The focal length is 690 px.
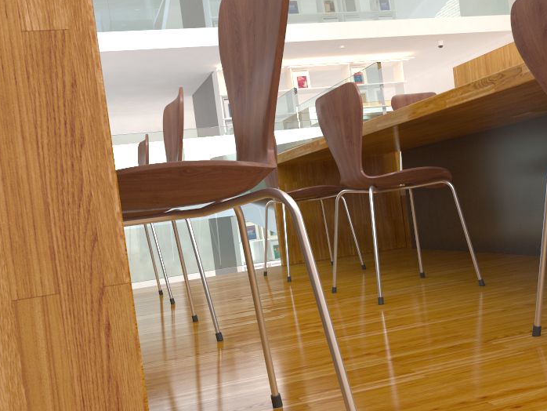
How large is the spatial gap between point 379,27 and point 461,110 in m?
7.36

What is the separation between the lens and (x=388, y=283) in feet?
8.42

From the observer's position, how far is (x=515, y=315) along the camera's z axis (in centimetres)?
168

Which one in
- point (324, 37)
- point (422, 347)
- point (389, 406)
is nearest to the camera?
point (389, 406)

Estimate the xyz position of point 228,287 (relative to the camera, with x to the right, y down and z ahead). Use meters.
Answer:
(-0.20, 0.37, 3.13)

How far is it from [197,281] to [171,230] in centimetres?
30

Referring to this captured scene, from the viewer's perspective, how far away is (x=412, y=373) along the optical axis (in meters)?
1.27

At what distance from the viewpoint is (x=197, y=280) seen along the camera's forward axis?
3657 mm

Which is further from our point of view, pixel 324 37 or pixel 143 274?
pixel 324 37

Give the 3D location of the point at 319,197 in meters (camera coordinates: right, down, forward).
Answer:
(0.22, -0.04, 3.28)

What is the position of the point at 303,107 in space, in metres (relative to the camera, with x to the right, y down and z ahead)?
(0.24, -0.78, 5.53)

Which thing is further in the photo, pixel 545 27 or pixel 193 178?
pixel 545 27

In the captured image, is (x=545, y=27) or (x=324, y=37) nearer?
(x=545, y=27)

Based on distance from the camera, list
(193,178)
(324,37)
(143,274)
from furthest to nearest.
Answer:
(324,37) > (143,274) > (193,178)

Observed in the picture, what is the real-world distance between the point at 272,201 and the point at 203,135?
66 cm

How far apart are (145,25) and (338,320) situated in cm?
714

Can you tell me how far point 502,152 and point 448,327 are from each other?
1540mm

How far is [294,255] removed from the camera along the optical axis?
3.86 metres

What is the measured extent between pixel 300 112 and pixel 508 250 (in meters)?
2.89

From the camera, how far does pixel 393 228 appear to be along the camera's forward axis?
4.03 metres

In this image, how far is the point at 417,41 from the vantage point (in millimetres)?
9641

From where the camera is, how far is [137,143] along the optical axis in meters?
3.66

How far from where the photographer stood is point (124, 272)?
0.39 metres
